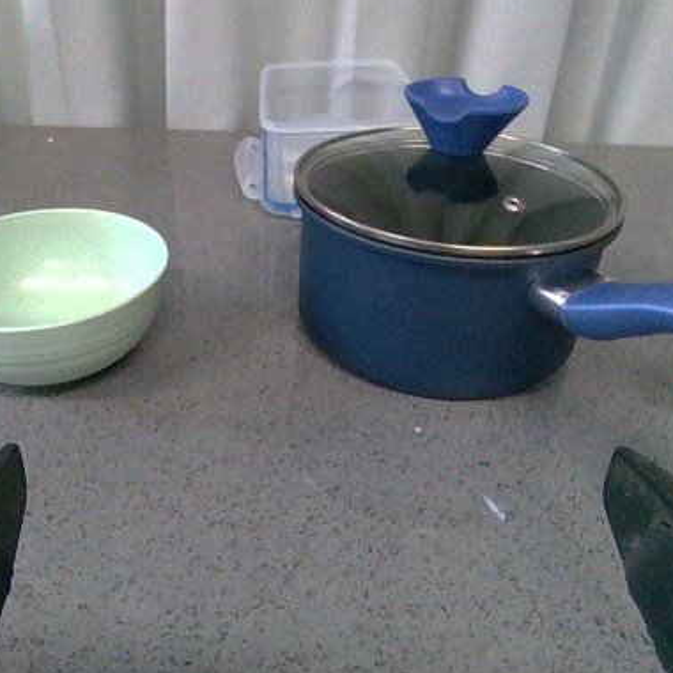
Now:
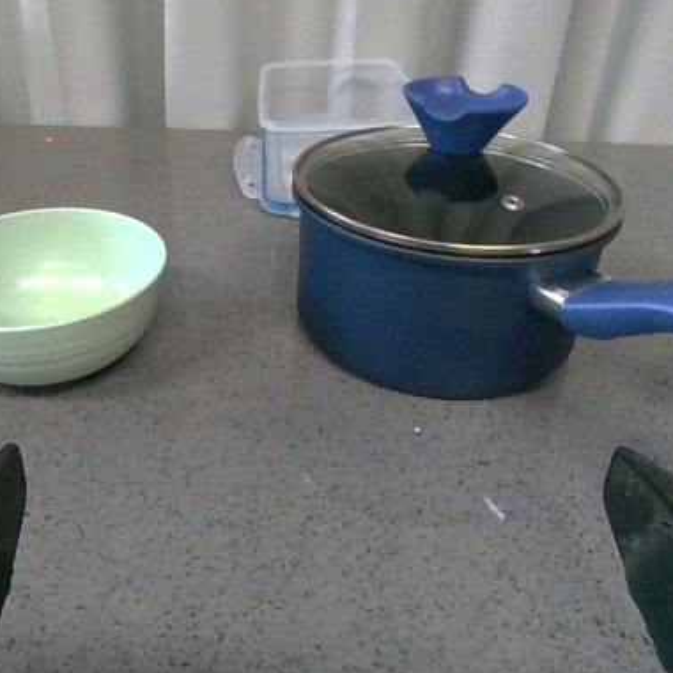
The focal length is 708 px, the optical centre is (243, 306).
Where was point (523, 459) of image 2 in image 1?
[523, 460]
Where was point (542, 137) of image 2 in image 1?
[543, 138]
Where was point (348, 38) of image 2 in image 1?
[348, 39]
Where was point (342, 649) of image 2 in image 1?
[344, 648]
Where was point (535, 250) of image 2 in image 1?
[536, 251]
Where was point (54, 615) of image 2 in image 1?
[56, 614]
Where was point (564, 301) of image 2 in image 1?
[564, 302]
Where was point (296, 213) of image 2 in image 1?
[297, 214]
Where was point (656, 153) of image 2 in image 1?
[656, 154]
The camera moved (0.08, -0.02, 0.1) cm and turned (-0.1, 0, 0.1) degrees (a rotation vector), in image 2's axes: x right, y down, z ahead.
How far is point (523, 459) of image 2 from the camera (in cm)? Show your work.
Match in image 1: (523, 460)
Lens distortion: small
With the camera's turn undone = (523, 460) rotated by (0.1, 0, -0.1) degrees = (523, 458)
Parallax in y = 458 - 459 = -1 px, too small to triangulate
Estimated depth ≈ 31.9 cm
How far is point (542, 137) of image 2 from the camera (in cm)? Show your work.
Match in image 1: (543, 138)
Lens distortion: small
With the camera's turn undone = (543, 138) rotated by (0.1, 0, -0.1) degrees = (543, 136)
Parallax in x = 543 - 542 = 1 px, too small to triangulate
Estimated depth ≈ 73.1 cm
